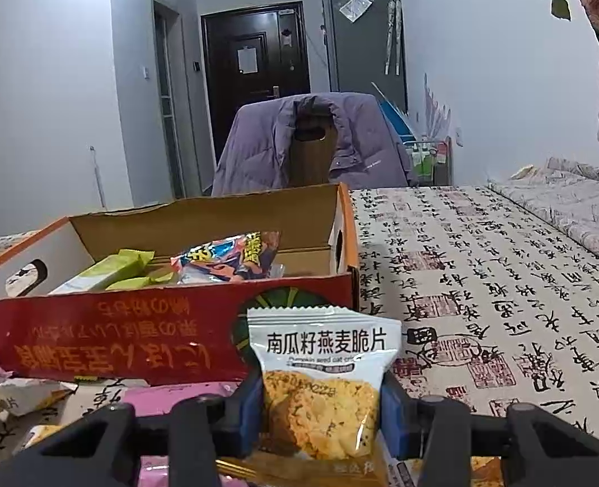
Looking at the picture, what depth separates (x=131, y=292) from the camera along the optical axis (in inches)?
8.33

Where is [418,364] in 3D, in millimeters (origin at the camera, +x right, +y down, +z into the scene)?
(72, 72, 238)

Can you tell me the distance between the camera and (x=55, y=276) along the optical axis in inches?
15.38

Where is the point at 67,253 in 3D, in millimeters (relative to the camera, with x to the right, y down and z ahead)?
(-263, 6, 421)

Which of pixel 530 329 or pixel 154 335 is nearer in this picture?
pixel 154 335

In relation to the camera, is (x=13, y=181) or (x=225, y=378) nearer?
(x=225, y=378)

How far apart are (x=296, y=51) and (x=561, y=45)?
4.018 meters

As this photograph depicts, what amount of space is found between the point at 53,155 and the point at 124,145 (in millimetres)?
592

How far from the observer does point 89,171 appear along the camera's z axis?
267.0cm

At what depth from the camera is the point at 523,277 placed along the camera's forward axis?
328 millimetres

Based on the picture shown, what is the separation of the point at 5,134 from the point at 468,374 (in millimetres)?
3456

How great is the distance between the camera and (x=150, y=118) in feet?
10.217

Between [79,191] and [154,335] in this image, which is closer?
[154,335]

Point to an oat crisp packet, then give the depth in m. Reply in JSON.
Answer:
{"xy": [323, 382], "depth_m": 0.131}

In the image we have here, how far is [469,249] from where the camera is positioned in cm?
40.5

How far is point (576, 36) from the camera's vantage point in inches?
29.67

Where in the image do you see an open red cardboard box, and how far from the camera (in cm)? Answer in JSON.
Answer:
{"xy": [107, 337], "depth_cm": 22.5}

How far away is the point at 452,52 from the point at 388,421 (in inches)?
78.48

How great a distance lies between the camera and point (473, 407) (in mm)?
193
